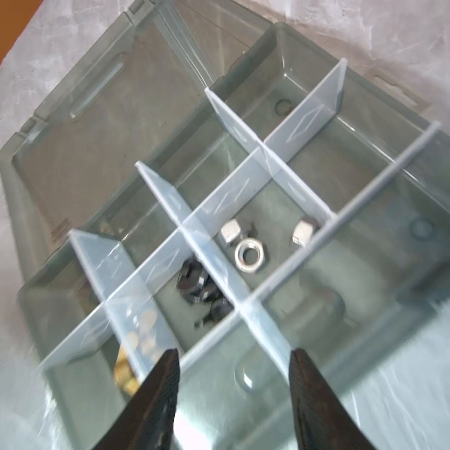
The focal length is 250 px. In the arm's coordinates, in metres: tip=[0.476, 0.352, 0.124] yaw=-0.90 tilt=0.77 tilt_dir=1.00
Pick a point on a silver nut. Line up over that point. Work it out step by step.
Silver nut: pixel (235, 230)
Going straight down, the gripper lands at: (258, 337)
Error right in the picture ≈ -0.022 m
Error up in the picture ≈ 0.066 m
Picture right, in the arm's axes = (cos(yaw), sin(yaw)) = (cos(-0.90), sin(-0.90)) = (0.622, -0.783)
Picture up, in the arm's axes = (-sin(yaw), cos(yaw)) = (0.783, 0.622)
Move = error right * picture right + error up * picture up = -0.022 * (0.622, -0.783) + 0.066 * (0.783, 0.622) = (0.038, 0.058) m
Goal = tip + move = (0.476, 0.352) + (0.038, 0.058) = (0.514, 0.410) m
Distance to move = sqrt(0.038^2 + 0.058^2) = 0.069 m
Lined up before moving (within 0.02 m)? 0.069 >= 0.02, so no
